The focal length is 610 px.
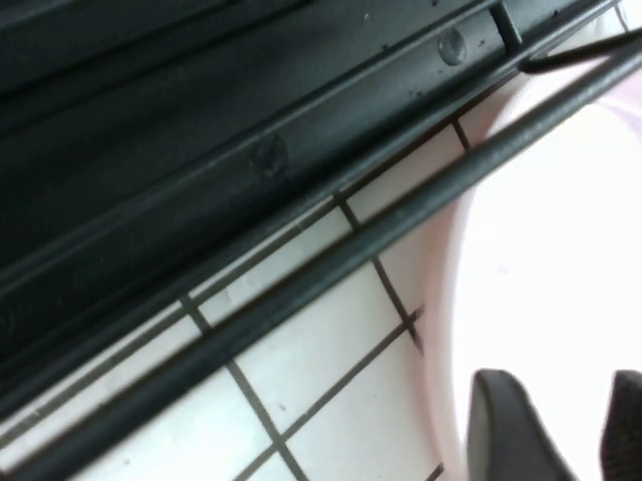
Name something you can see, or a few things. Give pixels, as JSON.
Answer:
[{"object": "plate", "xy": [562, 250]}]

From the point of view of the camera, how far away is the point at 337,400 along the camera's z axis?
0.154m
